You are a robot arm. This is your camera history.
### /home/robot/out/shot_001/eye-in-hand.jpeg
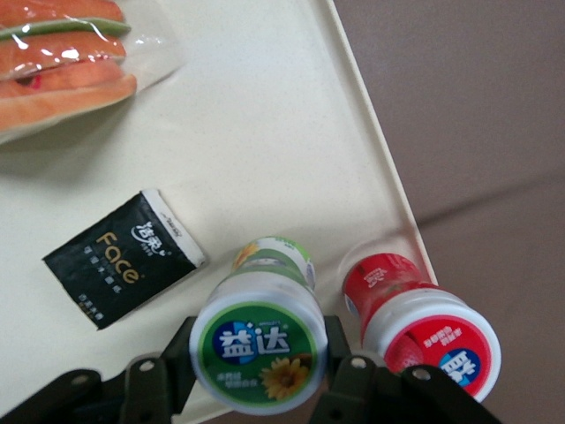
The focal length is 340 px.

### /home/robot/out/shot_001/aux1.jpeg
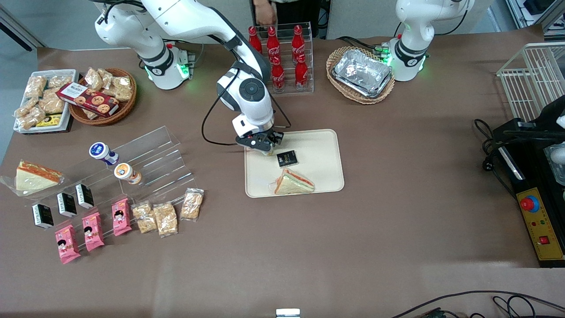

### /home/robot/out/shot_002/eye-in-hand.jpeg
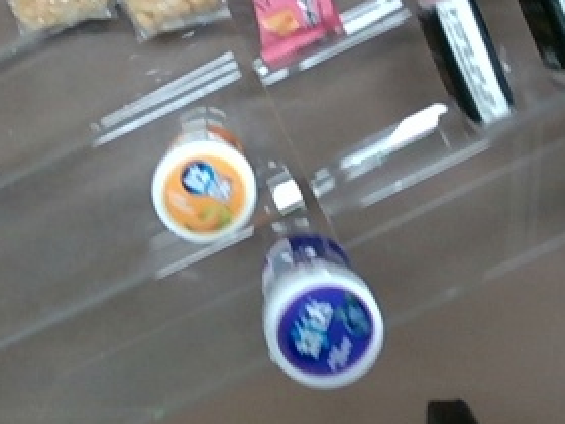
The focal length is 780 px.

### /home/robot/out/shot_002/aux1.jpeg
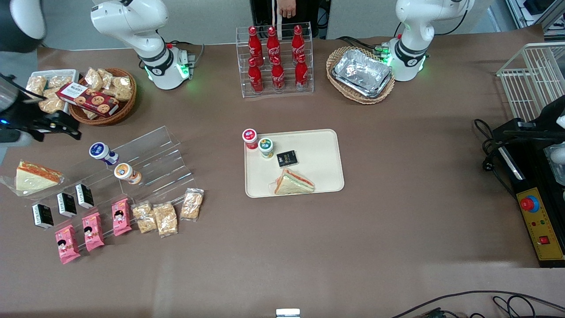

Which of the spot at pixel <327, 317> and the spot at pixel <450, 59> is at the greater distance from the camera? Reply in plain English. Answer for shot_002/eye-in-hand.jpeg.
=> Of the spot at pixel <327, 317> and the spot at pixel <450, 59>, the one sitting further away is the spot at pixel <450, 59>.
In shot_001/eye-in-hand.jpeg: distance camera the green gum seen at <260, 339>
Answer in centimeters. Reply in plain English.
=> Looking through the camera, the green gum seen at <260, 339> is about 12.7 cm away.
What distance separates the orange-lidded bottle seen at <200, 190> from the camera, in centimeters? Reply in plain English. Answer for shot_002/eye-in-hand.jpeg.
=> The distance between the lens and the orange-lidded bottle seen at <200, 190> is 40.9 cm.
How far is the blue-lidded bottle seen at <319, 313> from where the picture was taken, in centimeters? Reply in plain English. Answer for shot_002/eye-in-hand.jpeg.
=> From where the picture was taken, the blue-lidded bottle seen at <319, 313> is about 36.4 cm away.
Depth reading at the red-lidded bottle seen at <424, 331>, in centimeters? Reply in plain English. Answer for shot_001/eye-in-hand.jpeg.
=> The red-lidded bottle seen at <424, 331> has a depth from the camera of 13.9 cm.
